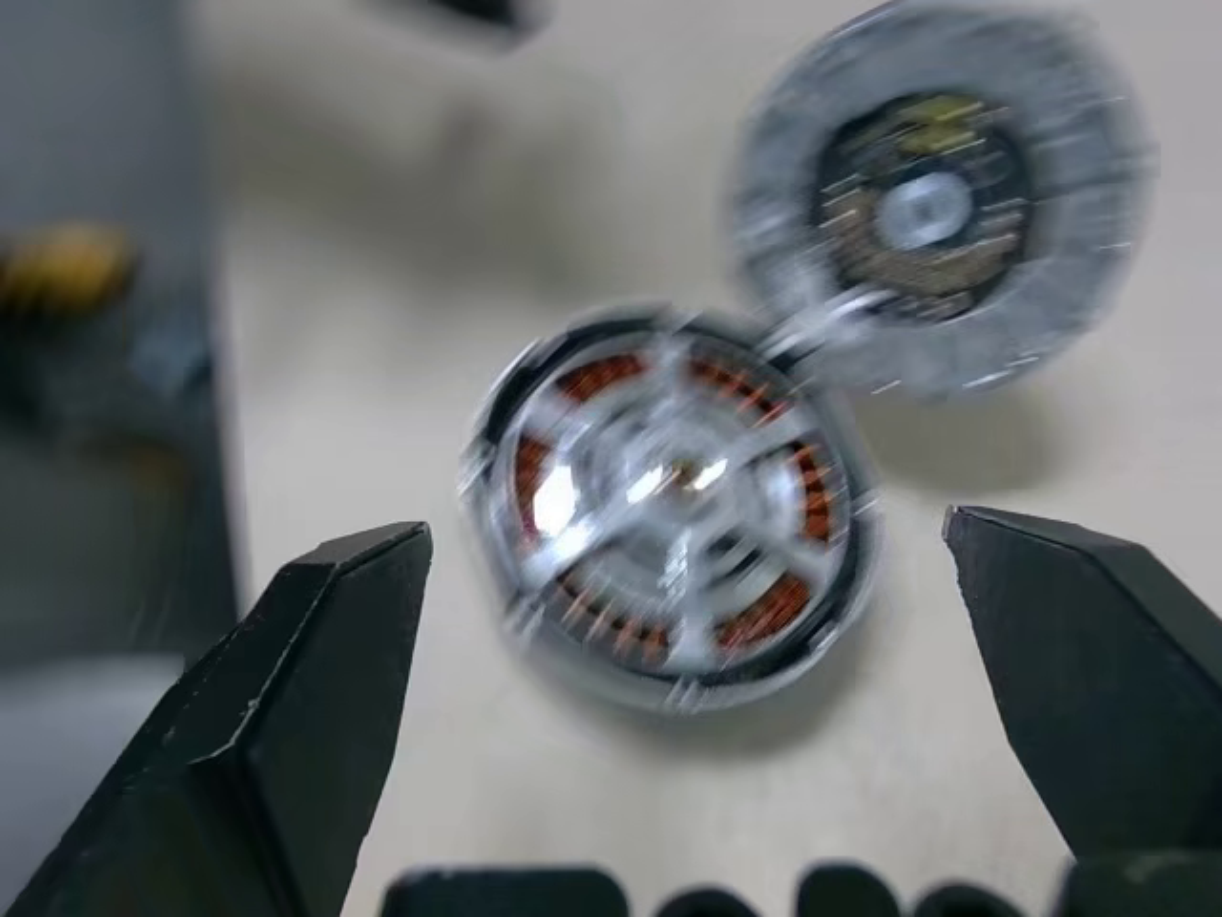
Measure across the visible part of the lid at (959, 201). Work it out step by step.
True size ≈ 8.6 cm
Edge pixels: (739, 172), (1135, 224)
Size in pixels = √((1135 - 739)² + (224 - 172)²) = 399 px
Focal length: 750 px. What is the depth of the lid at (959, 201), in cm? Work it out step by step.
Distance = focal length · true size / size in pixels = 750 · 8.6 / 399 = 16.2 cm
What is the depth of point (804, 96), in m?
0.17
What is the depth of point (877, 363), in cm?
18.1
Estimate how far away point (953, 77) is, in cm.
16.0
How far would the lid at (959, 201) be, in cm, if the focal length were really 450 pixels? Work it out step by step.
Distance = focal length · true size / size in pixels = 450 · 8.6 / 399 = 9.7 cm
